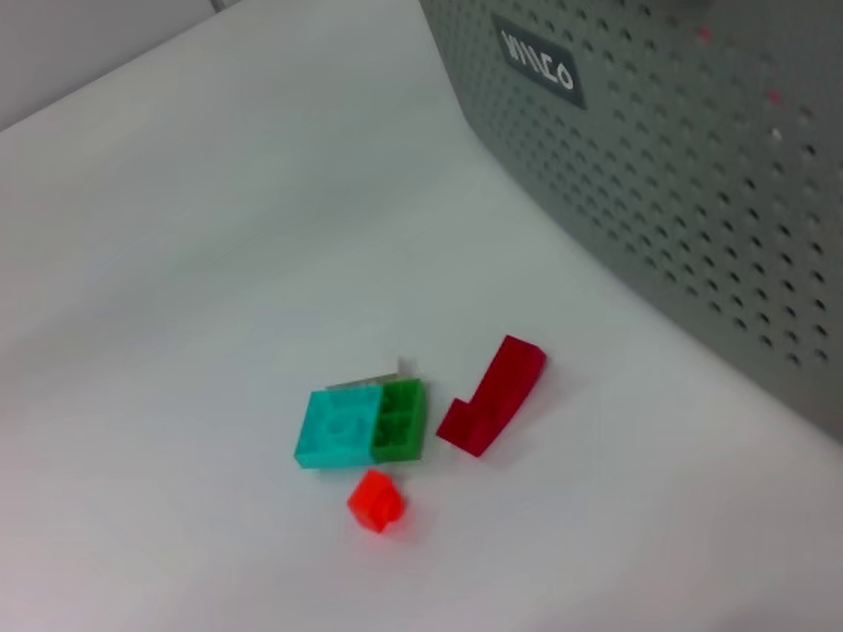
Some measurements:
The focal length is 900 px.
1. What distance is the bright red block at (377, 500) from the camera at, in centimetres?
31.3 cm, roughly.
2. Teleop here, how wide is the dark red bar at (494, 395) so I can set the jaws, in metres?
Just about 0.017 m.
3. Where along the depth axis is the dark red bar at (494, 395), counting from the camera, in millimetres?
Depth: 329 mm.
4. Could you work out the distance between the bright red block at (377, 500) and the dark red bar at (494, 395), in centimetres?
About 5.7 cm, straight-line.
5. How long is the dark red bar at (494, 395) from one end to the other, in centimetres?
I'd guess 4.8 cm.
